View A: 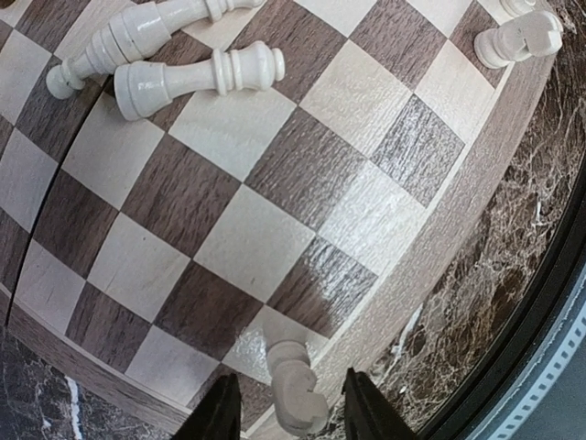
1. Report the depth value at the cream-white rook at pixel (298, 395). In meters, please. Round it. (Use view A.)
I'd estimate 0.09 meters.
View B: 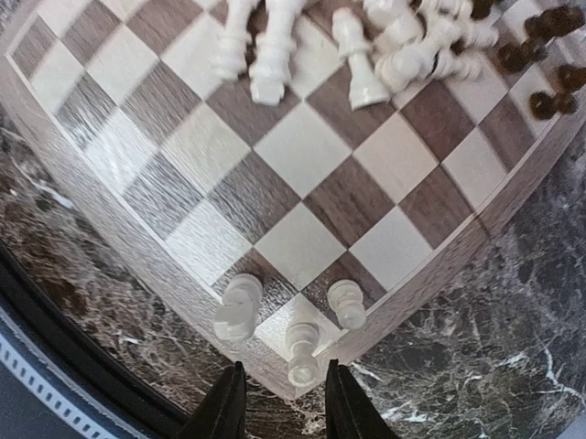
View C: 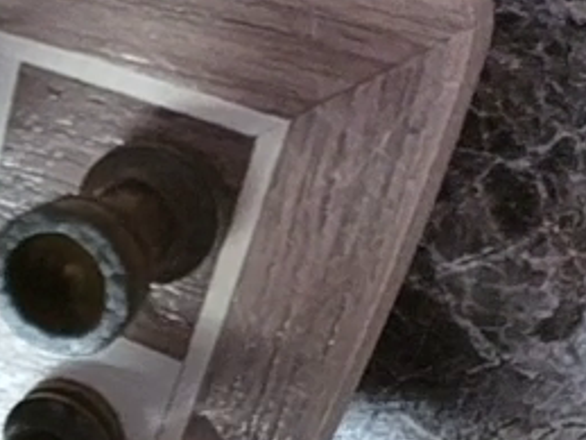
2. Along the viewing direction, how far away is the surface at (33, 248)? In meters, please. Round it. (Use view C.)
The depth is 0.06 meters.
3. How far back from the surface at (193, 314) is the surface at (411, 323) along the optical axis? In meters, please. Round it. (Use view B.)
I'd say 0.03 meters.
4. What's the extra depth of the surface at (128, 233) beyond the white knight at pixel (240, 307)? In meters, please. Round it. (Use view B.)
The gap is 0.02 meters.
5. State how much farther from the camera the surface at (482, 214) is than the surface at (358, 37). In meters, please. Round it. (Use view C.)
Roughly 0.03 meters farther from the camera.
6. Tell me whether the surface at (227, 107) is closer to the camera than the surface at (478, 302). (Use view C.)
Yes.
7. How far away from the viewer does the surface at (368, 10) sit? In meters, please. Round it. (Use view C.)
About 0.08 meters.
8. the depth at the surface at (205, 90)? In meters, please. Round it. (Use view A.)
It's about 0.09 meters away.
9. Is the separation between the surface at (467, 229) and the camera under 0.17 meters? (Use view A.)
Yes.
